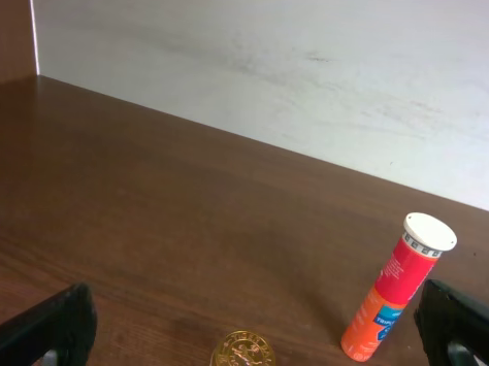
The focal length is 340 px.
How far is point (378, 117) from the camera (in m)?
0.57
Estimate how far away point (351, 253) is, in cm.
40.6
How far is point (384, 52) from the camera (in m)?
0.53
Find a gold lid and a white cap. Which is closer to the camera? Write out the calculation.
Gold lid: pixel (243, 350), depth: about 26.1 cm
White cap: pixel (429, 231), depth: about 21.4 cm
Depths: 21.4 < 26.1
Closer to the camera: white cap
